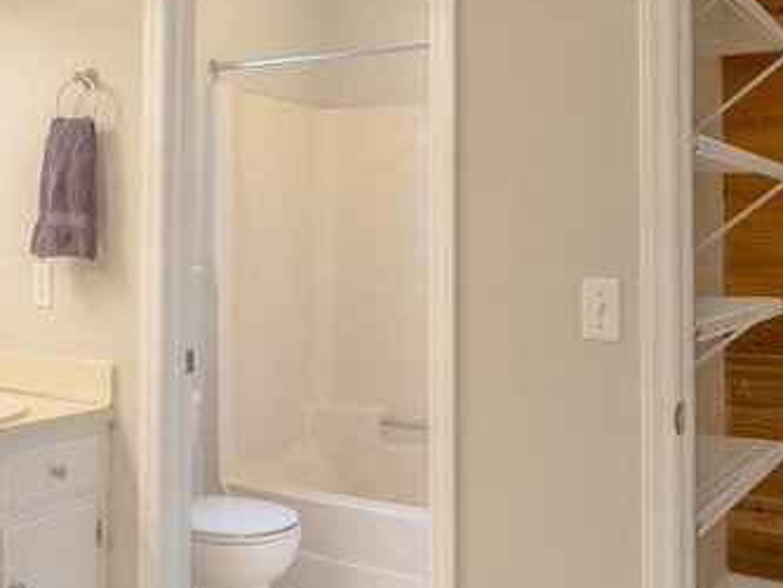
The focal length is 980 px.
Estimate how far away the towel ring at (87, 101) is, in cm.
270.2
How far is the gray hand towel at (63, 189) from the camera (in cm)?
262.3
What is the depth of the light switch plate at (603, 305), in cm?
188.1
